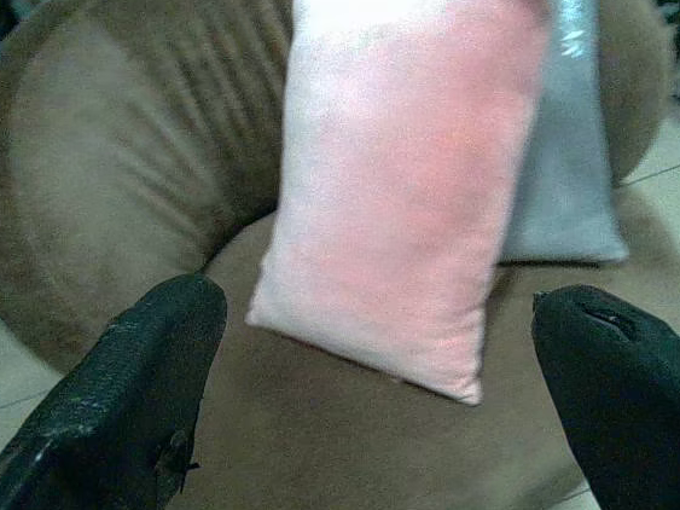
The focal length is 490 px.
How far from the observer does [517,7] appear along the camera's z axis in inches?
16.26

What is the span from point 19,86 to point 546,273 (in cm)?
65.3

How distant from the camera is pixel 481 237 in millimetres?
474

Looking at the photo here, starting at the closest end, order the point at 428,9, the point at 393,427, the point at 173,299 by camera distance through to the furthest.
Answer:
the point at 173,299, the point at 428,9, the point at 393,427

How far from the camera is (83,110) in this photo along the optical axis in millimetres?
578

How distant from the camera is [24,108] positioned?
21.32 inches

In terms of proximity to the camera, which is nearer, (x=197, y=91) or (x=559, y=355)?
(x=559, y=355)

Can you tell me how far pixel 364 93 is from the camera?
45.4cm

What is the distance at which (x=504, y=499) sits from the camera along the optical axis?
1.580 feet

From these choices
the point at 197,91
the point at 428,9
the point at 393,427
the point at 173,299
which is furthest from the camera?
the point at 197,91

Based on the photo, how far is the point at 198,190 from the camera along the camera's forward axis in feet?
2.297

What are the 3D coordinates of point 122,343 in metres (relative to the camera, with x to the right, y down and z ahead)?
(-0.030, 0.012, 0.068)

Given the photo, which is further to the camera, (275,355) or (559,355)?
(275,355)

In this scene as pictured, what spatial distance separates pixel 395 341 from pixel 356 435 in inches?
4.23

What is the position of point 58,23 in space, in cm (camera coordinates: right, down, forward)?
(-34.4, -28.3, 60.1)

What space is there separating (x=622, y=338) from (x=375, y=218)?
15.95 inches

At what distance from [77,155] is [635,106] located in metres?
0.686

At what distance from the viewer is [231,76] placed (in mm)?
679

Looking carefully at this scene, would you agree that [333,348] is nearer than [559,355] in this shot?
No

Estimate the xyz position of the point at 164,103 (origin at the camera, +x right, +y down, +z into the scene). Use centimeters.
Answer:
(-23.0, -20.0, 64.9)

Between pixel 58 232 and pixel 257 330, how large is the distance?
25.1cm

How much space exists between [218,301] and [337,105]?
397mm

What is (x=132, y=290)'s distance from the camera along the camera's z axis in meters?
0.578
